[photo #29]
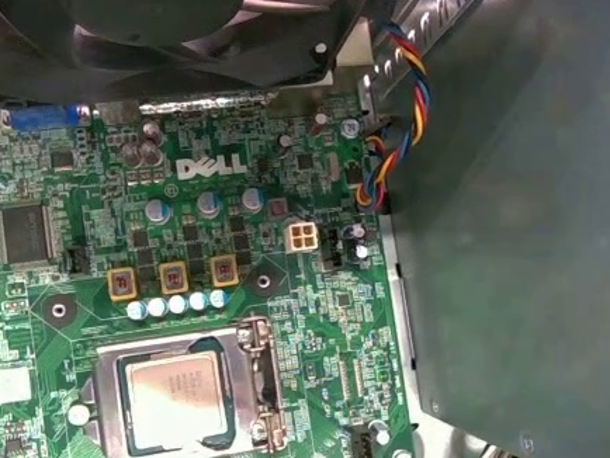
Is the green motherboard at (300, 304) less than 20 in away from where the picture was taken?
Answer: Yes
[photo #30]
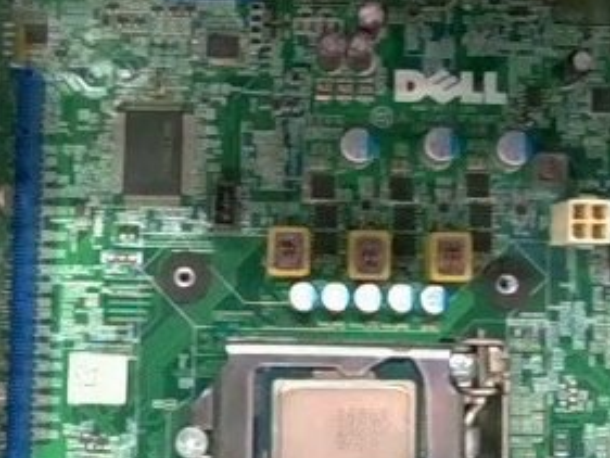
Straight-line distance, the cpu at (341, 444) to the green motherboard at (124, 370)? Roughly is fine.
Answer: 2 in
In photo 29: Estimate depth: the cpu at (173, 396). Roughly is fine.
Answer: 8 in
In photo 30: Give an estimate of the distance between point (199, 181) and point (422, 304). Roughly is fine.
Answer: 2 in
